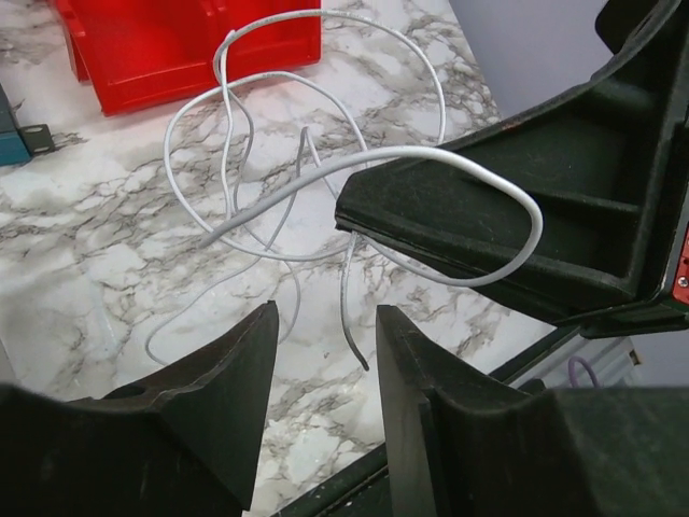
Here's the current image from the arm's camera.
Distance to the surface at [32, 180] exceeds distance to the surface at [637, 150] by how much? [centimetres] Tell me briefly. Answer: Approximately 23.7 centimetres.
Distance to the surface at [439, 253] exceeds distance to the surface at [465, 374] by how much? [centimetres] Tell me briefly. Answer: Approximately 4.0 centimetres.
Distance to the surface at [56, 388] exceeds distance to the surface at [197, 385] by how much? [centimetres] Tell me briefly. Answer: Approximately 25.1 centimetres.
